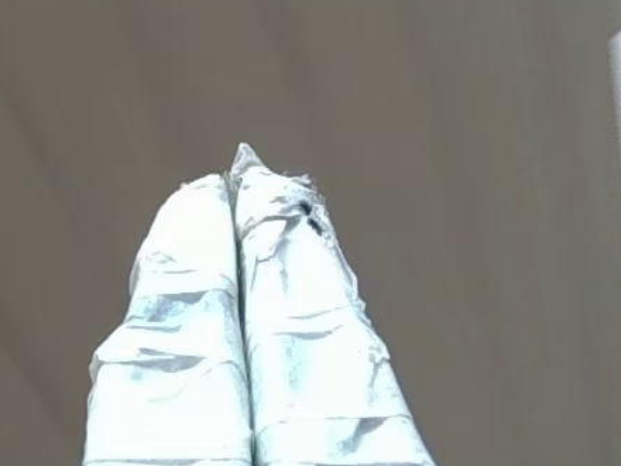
- The spot at 6,2 or the spot at 92,328: which one is nearer the camera?
- the spot at 6,2
- What's the distance to the spot at 395,188 from the camera position, in cm? Round it.
- 42 cm
- Say how far the spot at 6,2 is from the spot at 568,391. I need it in cm. Round it.
- 34 cm
- Which is further into the scene, the spot at 568,391 or the spot at 421,228?
- the spot at 568,391
- Checking: how far is the spot at 305,4 from my camera right now, in cm? Round it.
- 37 cm
- How much is the distance from the spot at 421,228 to the spot at 400,31, in cm? Round it.
- 10 cm
- Tell me the distance between the camera and the spot at 400,31. I need it in cm. Round it.
- 38 cm
